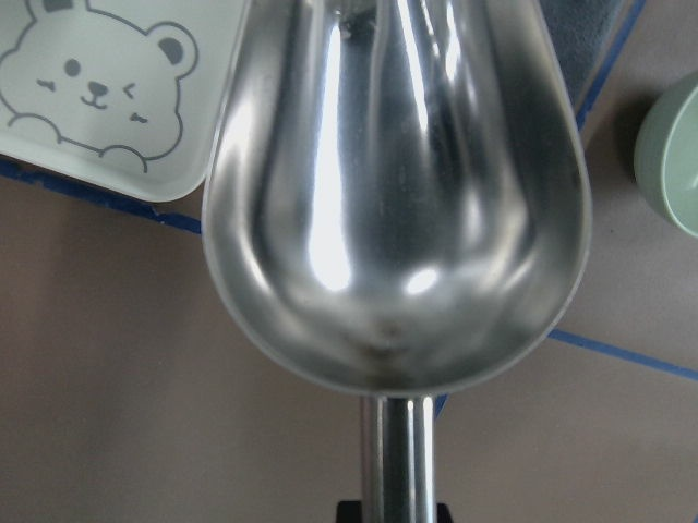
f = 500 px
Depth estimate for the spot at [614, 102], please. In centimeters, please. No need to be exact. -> 38 centimeters
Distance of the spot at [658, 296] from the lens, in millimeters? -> 461 millimeters
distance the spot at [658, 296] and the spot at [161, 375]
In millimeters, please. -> 432 millimeters
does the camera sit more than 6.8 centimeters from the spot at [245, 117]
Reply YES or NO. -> YES
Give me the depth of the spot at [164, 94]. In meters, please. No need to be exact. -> 0.30 meters
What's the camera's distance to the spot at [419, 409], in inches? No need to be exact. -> 5 inches
